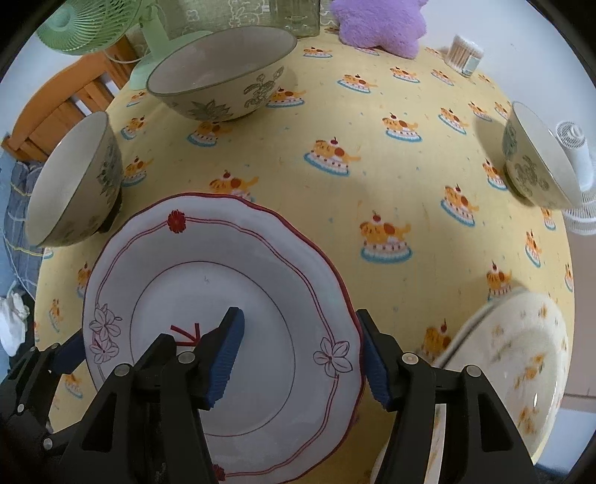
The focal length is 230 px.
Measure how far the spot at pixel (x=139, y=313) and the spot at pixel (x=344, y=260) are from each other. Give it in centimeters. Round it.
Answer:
approx. 14 cm
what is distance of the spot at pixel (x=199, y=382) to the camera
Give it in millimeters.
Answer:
approx. 66 mm
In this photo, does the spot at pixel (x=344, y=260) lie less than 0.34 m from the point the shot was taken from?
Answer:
yep
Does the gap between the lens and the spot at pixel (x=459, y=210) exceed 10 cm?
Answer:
yep
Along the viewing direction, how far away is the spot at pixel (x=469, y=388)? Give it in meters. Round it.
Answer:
approx. 0.05 m
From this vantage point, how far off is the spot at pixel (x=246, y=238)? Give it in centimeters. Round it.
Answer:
approx. 11 cm
